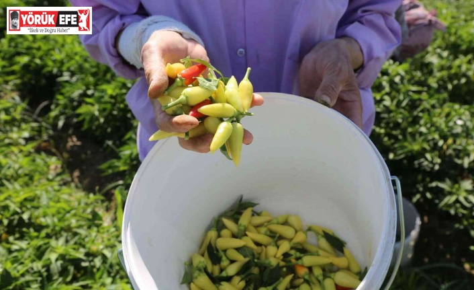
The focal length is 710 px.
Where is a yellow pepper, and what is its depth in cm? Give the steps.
Position in the image: (191, 97)
Opposite edges: (161, 107), (213, 91)
Span in the image = √((213 - 161)² + (107 - 91)²) = 54 px
Actual span ≈ 6.5 cm
Distance = focal length · actual span / span in the image = 710 · 6.5 / 54 = 85.5 cm
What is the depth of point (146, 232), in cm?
94.7
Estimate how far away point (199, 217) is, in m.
1.076
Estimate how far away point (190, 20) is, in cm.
96.1
